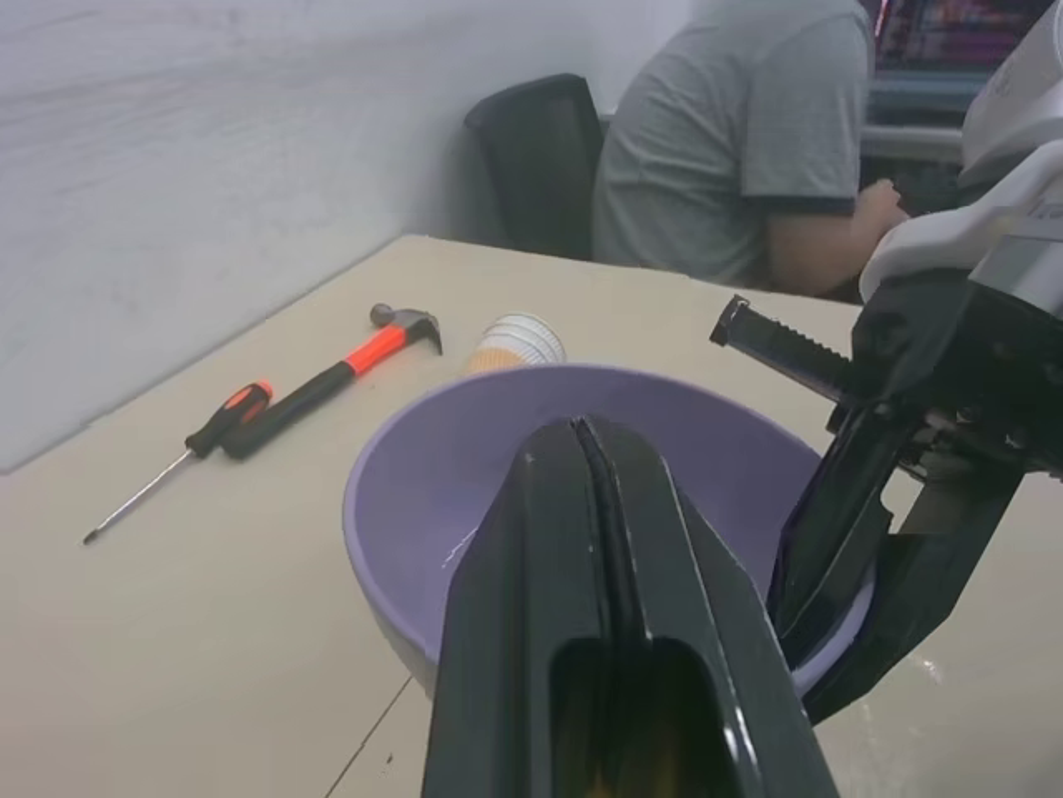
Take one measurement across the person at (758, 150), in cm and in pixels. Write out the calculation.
Actual size ≈ 33.1 cm
Edges: (603, 150), (859, 150)
Size in the image = 859 - 603 = 256 px
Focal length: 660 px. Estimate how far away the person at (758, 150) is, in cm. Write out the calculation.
Depth = focal length × actual size / size in the image = 660 × 33.1 / 256 = 85.3 cm
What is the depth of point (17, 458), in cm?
47.6
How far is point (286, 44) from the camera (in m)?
0.623
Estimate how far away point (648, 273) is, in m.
0.776
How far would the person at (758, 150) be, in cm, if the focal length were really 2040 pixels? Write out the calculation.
Depth = focal length × actual size / size in the image = 2040 × 33.1 / 256 = 263.8 cm
